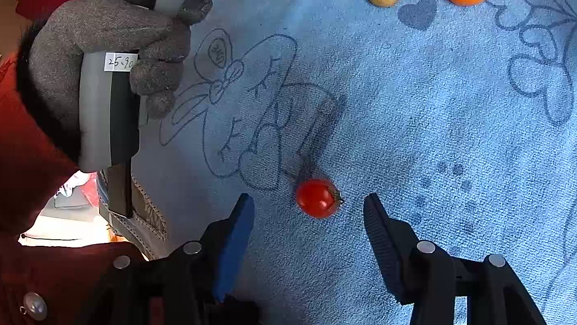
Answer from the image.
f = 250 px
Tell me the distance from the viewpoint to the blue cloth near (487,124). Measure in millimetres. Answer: ~130 mm
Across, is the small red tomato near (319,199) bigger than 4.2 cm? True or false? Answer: false
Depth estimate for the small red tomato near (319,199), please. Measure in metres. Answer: ~0.148 m
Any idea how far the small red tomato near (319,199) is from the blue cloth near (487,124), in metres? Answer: ~0.119 m
